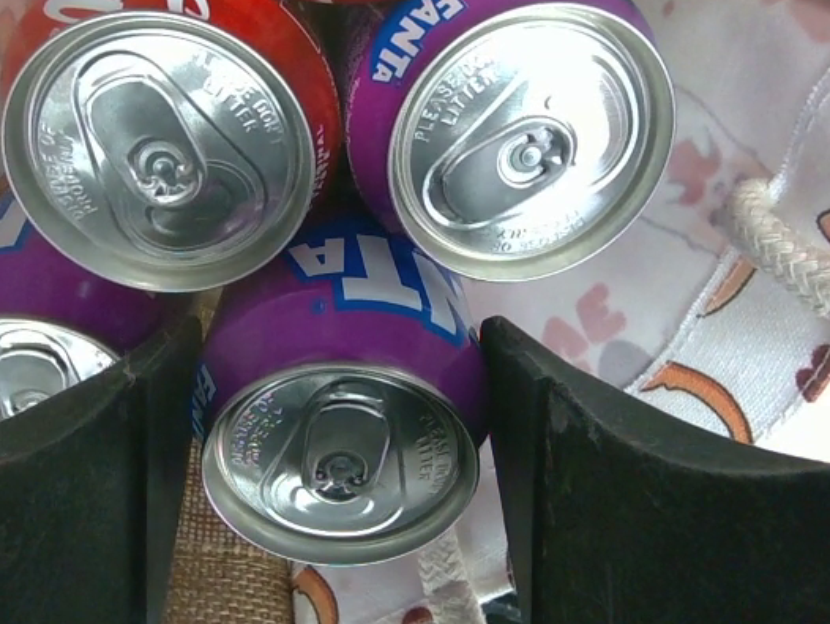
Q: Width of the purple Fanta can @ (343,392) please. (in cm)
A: 5.7 centimetres
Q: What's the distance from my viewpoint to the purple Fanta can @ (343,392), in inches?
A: 4.4 inches
